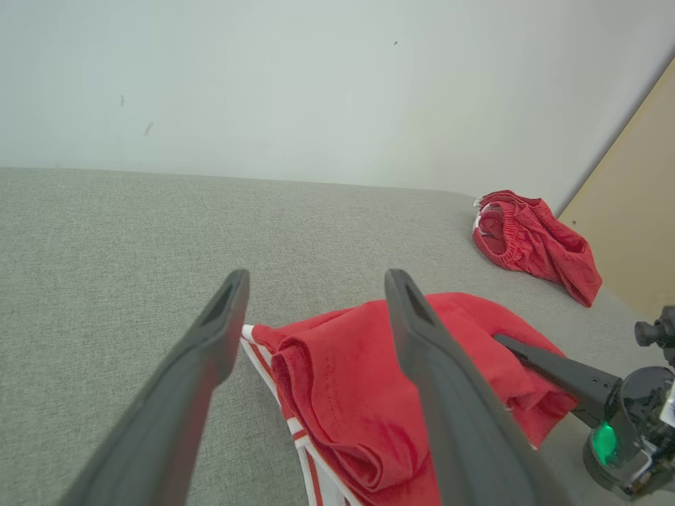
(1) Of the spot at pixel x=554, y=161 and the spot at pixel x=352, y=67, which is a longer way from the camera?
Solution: The spot at pixel x=554, y=161.
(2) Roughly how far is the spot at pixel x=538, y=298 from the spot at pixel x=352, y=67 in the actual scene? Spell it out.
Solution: Forty-four centimetres.
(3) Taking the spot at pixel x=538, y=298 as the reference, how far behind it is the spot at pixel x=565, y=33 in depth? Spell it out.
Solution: Thirty-two centimetres.
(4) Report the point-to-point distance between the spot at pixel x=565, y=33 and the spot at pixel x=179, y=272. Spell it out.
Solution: Eighty-nine centimetres.
